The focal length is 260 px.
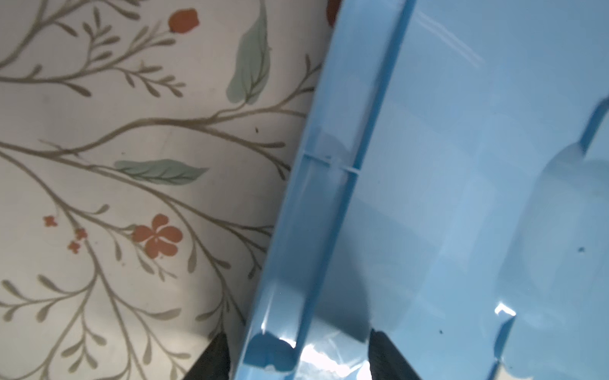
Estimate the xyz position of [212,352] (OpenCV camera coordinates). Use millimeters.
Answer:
(-29, 48, 79)

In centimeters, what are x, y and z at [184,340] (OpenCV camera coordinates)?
(-4.7, 5.5, 9.7)

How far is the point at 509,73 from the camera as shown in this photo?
0.093 metres

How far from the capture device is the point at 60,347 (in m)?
0.091

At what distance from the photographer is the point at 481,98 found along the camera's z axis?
0.093 meters

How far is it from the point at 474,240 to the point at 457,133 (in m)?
0.040

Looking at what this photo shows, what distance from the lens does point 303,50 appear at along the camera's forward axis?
0.299ft

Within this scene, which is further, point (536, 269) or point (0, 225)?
point (536, 269)

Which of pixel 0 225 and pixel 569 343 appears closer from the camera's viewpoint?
pixel 0 225

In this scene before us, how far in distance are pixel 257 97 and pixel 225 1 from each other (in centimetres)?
2.9

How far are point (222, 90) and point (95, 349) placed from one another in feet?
0.334

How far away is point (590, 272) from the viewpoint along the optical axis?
11.1cm

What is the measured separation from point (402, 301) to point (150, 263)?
98 millimetres

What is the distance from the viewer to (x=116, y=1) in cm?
8.1

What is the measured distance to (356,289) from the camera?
100mm

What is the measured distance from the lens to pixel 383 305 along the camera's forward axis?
0.334 ft

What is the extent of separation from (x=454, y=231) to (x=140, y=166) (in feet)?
0.384

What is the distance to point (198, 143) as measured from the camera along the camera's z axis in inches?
3.53

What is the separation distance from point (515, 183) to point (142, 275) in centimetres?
14.3

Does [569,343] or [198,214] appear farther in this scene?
[569,343]

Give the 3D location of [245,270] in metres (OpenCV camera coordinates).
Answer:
(-0.023, 0.029, 0.098)
